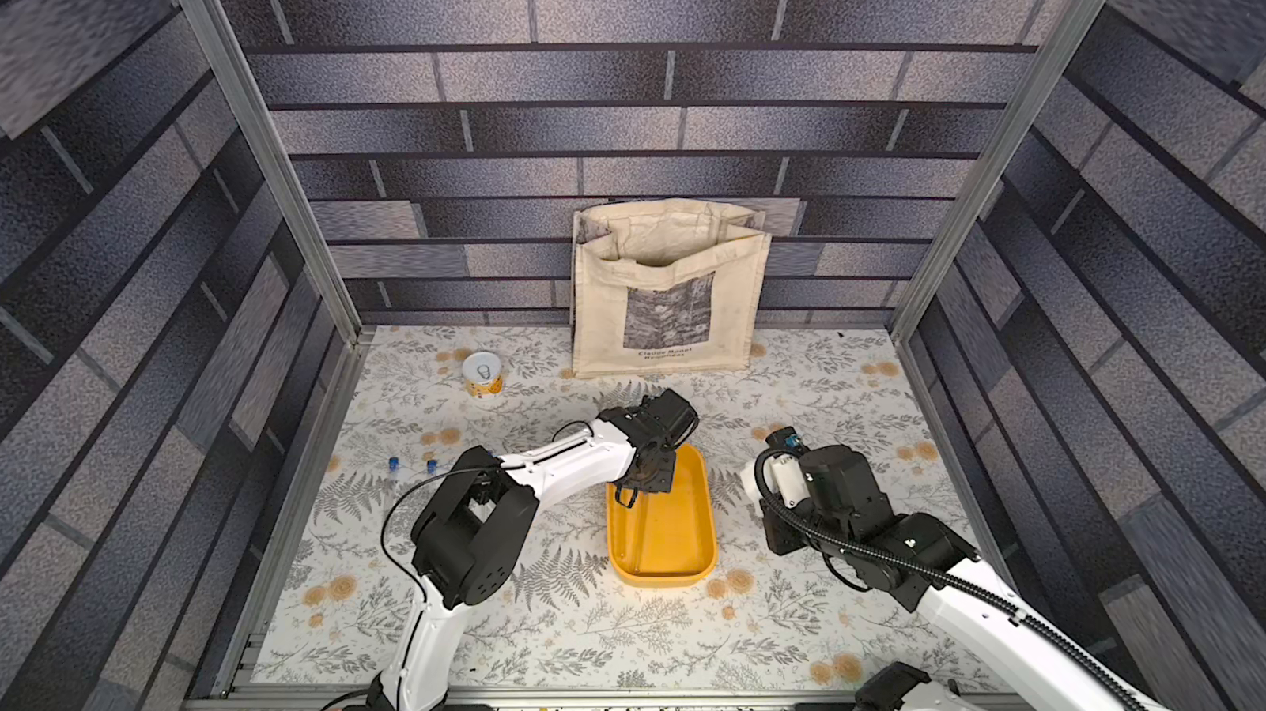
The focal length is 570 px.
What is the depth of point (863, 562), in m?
0.56
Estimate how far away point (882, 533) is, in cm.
57.2
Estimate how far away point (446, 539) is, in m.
0.55
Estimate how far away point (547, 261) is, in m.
1.15
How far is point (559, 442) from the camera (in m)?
0.63
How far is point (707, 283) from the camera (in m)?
1.00
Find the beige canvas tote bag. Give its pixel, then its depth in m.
(667, 285), 0.950 m
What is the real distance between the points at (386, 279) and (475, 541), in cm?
81.9
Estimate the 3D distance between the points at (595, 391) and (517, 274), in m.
0.29
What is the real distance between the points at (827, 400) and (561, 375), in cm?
52.4
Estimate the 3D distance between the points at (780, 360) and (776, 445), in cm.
51.5
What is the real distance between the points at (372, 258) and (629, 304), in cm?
52.7
